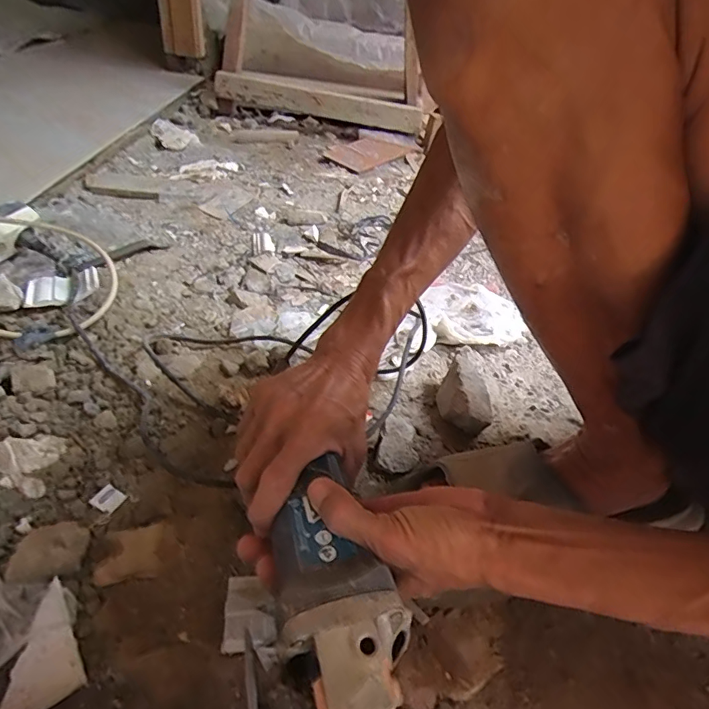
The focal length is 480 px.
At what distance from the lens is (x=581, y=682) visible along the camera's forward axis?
0.353 meters

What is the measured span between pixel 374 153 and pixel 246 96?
484 millimetres

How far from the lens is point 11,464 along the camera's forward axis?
1.465 feet

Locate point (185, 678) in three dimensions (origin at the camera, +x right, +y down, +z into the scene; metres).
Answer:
(-0.117, 0.225, 0.335)

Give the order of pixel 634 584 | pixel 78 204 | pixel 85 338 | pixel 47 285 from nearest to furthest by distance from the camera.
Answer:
pixel 634 584, pixel 85 338, pixel 47 285, pixel 78 204

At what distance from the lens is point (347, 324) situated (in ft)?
1.424

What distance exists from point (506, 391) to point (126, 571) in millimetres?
455

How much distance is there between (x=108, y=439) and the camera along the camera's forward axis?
0.484m

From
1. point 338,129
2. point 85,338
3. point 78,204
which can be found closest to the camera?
point 85,338

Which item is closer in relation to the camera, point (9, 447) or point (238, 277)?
point (9, 447)

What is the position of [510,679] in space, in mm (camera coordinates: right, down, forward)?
(115, 239, 353)

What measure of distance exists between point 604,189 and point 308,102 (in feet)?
4.522

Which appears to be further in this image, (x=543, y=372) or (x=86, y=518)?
(x=543, y=372)

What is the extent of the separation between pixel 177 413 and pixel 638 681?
18.56 inches

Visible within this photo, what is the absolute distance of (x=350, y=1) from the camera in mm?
2195

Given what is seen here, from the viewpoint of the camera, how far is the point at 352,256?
0.832 m

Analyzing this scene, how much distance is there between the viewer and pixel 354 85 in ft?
4.756

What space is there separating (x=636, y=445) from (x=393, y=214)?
751 millimetres

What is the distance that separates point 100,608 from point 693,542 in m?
0.399

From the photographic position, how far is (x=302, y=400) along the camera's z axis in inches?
14.54

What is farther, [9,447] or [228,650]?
[9,447]

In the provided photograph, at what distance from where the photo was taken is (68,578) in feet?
1.220

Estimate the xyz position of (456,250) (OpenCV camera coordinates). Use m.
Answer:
(0.096, -0.097, 0.453)
